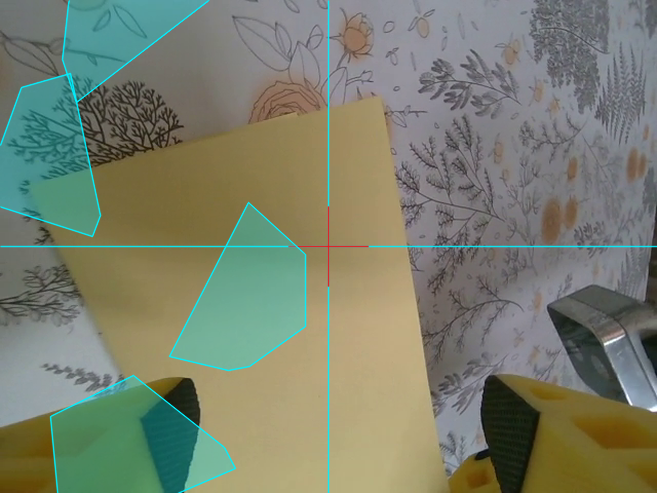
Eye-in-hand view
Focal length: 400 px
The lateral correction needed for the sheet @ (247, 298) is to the left.
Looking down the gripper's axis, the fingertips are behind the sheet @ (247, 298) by 4.6 cm.
